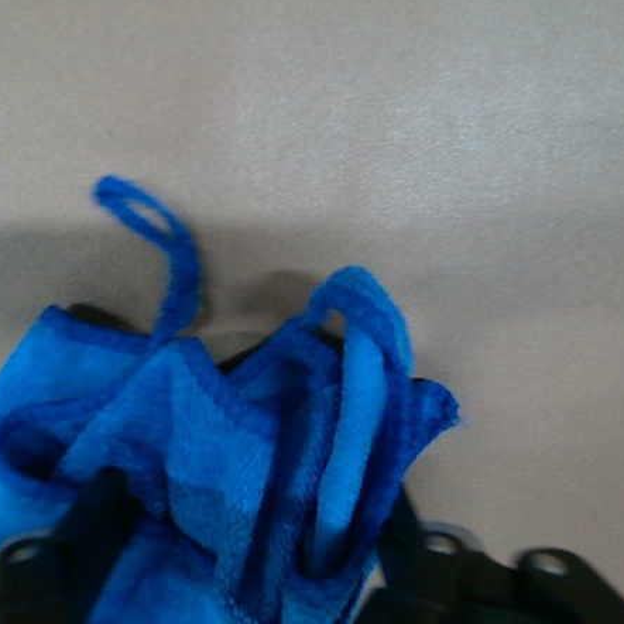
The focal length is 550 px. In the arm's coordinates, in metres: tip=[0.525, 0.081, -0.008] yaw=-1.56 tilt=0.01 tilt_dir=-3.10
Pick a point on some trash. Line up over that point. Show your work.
Trash: at (212, 476)
Spot straight below the gripper: (248, 486)
Offset right in the image ≈ -0.006 m
Offset up in the image ≈ 0.023 m
Image right, in the arm's axes = (cos(yaw), sin(yaw)) = (cos(-1.56), sin(-1.56)) = (0.011, -1.000)
Image up, in the arm's axes = (-sin(yaw), cos(yaw)) = (1.000, 0.011)
Move = offset right × image right + offset up × image up = -0.006 × (0.011, -1.000) + 0.023 × (1.000, 0.011) = (0.023, 0.006) m
New position = tip + move = (0.525, 0.081) + (0.023, 0.006) = (0.548, 0.087) m
Distance to move = √(0.023² + 0.006²) = 0.024 m
Lined up to begin with (within 0.02 m)? 0.024 ≥ 0.02, so no
